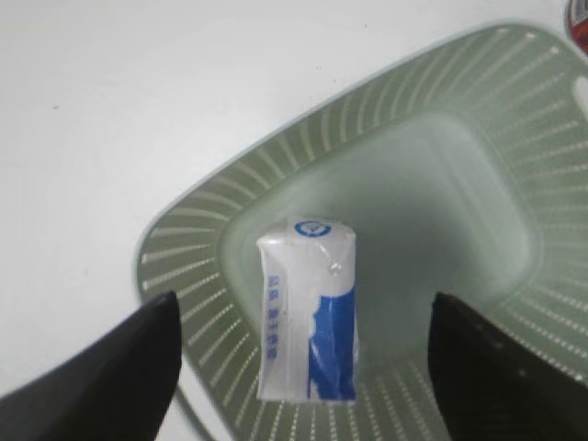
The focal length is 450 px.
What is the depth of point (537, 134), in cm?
22.5
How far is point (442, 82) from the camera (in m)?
0.230
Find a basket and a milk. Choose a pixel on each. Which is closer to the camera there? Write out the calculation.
Basket: pixel (442, 110), depth ≈ 26.6 cm
Milk: pixel (307, 312), depth ≈ 17.1 cm
Compare the depths: 17.1 < 26.6
Closer to the camera: milk
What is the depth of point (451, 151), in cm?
27.1
